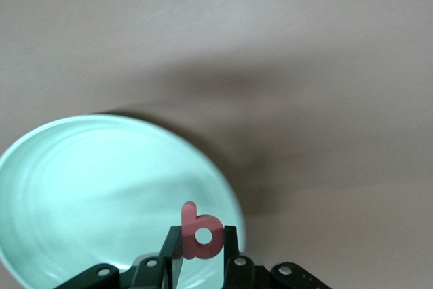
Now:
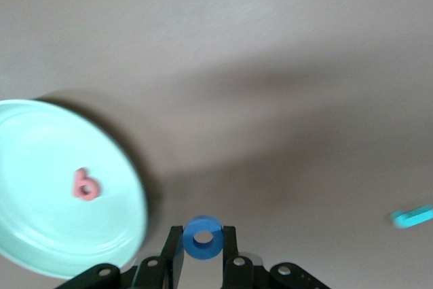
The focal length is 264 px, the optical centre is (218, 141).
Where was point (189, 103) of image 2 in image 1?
[303, 121]
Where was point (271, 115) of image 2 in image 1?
[394, 137]
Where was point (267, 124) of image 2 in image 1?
[388, 146]
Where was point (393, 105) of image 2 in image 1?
out of view
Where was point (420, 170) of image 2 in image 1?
out of view
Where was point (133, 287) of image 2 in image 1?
on the gripper
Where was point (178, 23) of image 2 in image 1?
[308, 28]
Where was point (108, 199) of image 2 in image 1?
hidden
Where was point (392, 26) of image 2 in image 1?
out of view
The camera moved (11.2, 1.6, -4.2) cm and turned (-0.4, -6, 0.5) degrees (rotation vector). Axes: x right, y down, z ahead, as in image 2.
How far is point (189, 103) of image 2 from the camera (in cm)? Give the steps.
Same point in image 1: (303, 121)
Lens distortion: small
Corrected for the turn = (303, 121) rotated by (0.4, 6, -0.5) degrees = (335, 117)
Shift in x = 335 − 189 = 146 px
Pixels from centre = 335 − 218 = 117 px
Depth = (focal length × move right − pixels from centre × move ahead) / shift = (264 × 11.2 − 117 × (-4.2)) / 146 = (2956.8 − (-491.4)) / 146 = 3448.2 / 146 = 23.6 cm
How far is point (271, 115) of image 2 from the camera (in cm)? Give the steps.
Same point in image 1: (394, 137)
Lens distortion: small
Corrected for the turn = (394, 137) rotated by (0.4, 6, -0.5) degrees = (437, 133)
Shift in x = 437 − 271 = 166 px
Pixels from centre = 437 − 218 = 219 px
Depth = (focal length × move right − pixels from centre × move ahead) / shift = (264 × 11.2 − 219 × (-4.2)) / 166 = (2956.8 − (-919.8)) / 166 = 3876.6 / 166 = 23.4 cm
